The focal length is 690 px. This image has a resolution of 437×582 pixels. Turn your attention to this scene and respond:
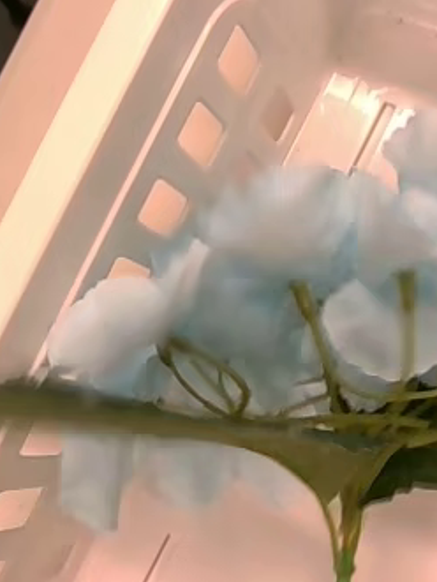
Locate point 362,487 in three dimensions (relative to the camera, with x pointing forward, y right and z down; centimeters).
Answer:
(21.2, 4.4, 6.0)

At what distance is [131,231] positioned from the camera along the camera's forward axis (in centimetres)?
19.8

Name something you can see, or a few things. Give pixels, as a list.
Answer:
- blue flower [321,279]

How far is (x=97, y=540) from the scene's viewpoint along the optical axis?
26.3 cm

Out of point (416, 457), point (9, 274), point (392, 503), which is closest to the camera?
point (9, 274)

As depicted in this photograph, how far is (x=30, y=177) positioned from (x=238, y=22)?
0.078m

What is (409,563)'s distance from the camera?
0.230 metres

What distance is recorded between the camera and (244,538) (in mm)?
247

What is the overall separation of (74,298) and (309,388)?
83 millimetres

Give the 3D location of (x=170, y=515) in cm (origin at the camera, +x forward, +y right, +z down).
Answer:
(25.6, -1.8, 8.3)

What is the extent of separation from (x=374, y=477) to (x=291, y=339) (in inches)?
1.91

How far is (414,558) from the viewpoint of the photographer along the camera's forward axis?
23.0cm

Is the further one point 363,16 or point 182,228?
point 363,16

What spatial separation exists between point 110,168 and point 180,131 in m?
0.029

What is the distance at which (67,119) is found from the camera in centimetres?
17.7

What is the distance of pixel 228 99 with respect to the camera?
214 mm

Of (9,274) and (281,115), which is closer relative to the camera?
(9,274)

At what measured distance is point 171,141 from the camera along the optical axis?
19.7 centimetres
